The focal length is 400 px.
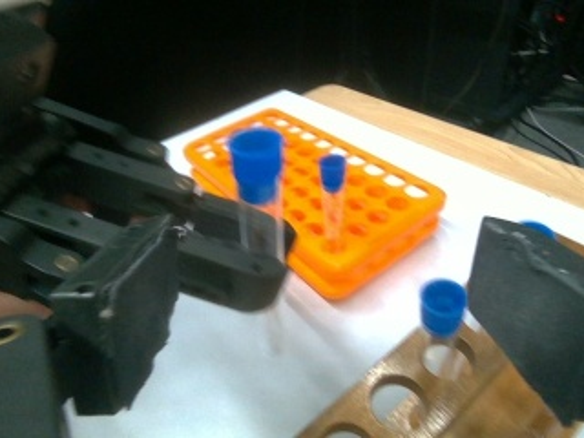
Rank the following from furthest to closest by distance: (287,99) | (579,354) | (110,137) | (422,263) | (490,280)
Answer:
(287,99) → (422,263) → (110,137) → (490,280) → (579,354)

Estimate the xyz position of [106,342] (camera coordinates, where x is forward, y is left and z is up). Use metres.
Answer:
(0.063, 0.030, -0.020)

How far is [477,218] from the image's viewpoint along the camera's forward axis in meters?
0.36

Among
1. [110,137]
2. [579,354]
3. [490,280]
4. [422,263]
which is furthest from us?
[422,263]

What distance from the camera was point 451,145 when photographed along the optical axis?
48.8cm

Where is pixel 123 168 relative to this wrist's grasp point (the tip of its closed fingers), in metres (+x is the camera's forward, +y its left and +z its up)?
(0.035, 0.070, 0.025)

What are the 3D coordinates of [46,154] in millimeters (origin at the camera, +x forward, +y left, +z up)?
(138, 87, 23)

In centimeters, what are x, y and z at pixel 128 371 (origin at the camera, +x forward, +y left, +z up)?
(6.9, 2.9, -2.7)

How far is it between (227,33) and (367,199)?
41.21 inches

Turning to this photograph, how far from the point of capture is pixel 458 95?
1.50 m

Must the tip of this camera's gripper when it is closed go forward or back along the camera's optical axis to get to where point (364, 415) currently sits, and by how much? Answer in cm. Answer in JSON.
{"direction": "forward", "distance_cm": 4.2}

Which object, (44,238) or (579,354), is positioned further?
(44,238)

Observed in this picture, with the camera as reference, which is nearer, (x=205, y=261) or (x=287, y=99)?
(x=205, y=261)

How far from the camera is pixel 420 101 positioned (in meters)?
1.62

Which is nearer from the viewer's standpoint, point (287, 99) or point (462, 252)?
point (462, 252)

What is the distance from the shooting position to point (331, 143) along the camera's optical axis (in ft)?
1.28

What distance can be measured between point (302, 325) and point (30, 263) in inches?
8.17

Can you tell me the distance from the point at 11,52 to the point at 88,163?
4.2cm

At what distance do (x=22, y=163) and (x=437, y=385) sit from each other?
174mm

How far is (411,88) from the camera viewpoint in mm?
1606

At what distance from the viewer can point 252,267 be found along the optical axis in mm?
129

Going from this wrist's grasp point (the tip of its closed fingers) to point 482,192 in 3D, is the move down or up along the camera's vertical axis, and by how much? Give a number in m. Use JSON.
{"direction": "up", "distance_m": 0.032}

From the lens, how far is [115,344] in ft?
0.21

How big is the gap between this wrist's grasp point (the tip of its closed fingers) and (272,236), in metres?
0.02

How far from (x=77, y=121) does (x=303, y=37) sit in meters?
1.50

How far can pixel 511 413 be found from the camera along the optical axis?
0.22 m

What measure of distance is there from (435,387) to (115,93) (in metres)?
0.94
